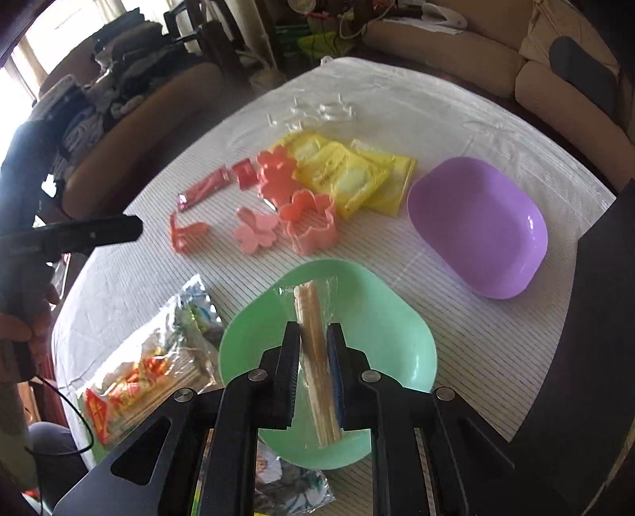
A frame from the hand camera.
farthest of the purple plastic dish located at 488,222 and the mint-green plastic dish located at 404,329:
the purple plastic dish
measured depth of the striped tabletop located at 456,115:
245 mm
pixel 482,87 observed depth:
494 mm
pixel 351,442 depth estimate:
125 mm
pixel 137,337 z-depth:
195 mm
